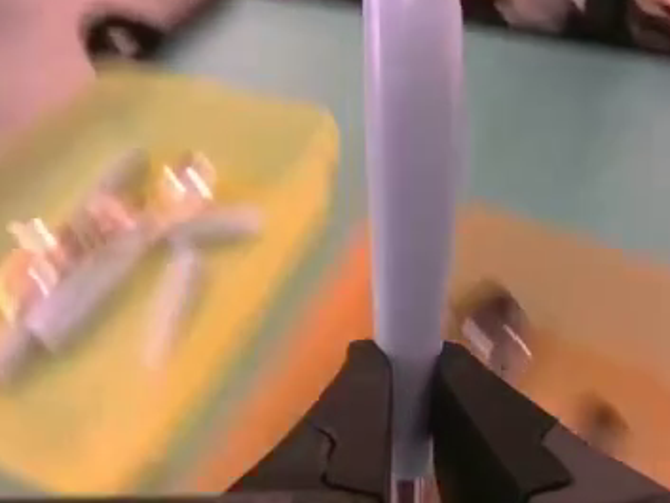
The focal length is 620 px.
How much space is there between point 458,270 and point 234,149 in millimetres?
180

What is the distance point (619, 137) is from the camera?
485mm

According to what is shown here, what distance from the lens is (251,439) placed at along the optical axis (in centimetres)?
25.8

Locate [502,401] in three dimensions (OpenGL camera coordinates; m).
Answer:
(0.022, -0.020, -0.080)

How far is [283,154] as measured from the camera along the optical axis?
410mm

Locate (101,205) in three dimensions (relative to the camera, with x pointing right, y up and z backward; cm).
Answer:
(-15.8, 3.1, -42.1)

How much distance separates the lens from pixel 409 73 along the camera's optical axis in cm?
7.7

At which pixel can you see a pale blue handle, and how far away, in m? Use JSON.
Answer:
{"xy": [410, 141], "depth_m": 0.080}

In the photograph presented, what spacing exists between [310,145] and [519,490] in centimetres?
34.9

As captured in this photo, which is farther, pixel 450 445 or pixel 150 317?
pixel 150 317

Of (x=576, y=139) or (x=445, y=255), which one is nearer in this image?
(x=445, y=255)

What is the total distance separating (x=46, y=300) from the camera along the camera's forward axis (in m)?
0.37

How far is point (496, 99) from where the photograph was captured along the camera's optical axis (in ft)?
1.73

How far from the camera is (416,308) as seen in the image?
0.09 metres

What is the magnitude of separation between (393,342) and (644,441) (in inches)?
10.75

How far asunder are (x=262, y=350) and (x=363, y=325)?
2.40 inches

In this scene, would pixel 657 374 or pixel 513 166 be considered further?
pixel 513 166

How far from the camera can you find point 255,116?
40.8 centimetres
